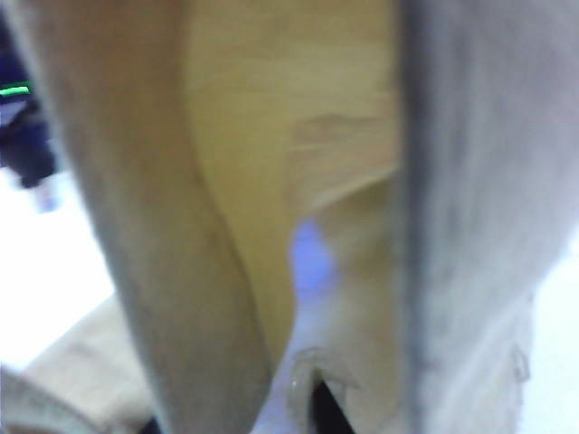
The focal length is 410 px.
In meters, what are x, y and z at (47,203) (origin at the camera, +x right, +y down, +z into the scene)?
(-0.257, -0.012, 0.430)

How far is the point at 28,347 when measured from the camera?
1.134 ft

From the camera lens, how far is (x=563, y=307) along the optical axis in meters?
0.26

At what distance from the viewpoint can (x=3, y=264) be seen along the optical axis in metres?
0.40

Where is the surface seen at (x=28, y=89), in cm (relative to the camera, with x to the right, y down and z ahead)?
(-26.7, -12.7, 41.3)

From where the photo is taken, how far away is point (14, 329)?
359 mm

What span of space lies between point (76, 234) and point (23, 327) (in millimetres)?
92

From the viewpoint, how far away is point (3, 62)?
0.39 meters

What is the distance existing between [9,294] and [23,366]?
0.263 feet

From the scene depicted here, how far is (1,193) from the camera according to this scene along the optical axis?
17.93 inches

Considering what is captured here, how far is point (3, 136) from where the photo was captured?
1.315ft

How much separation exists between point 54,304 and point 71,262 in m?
0.04

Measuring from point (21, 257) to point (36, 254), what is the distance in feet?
0.06

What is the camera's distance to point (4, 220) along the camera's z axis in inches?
16.99

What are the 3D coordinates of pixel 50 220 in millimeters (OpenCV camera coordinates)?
(-246, 4, 416)

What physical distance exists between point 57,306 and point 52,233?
0.08 m

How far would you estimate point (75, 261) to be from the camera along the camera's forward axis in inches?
15.01
